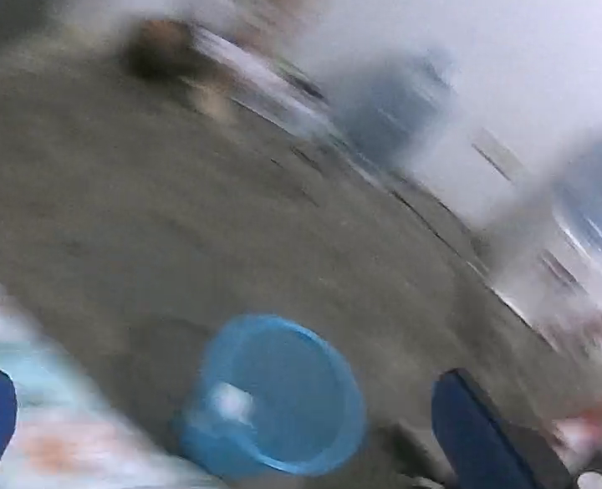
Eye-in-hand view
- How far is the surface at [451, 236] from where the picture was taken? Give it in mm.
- I'd say 1822 millimeters.
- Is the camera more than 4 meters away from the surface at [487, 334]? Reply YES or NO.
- NO
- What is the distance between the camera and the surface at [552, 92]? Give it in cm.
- Roughly 156.2 centimeters from the viewpoint.
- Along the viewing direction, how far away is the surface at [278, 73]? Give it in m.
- Somewhere near 1.602 meters.
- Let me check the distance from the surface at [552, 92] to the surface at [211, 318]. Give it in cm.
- Roughly 135.3 centimeters.
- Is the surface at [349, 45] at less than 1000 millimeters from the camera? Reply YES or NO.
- NO
